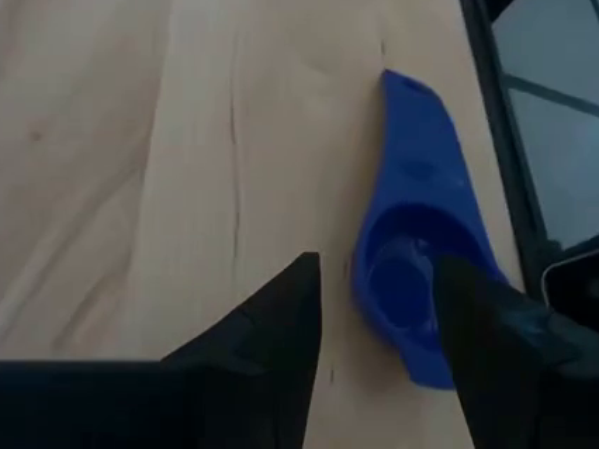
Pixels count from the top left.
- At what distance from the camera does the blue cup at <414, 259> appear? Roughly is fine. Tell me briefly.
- 6in from the camera.
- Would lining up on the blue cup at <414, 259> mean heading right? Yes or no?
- yes
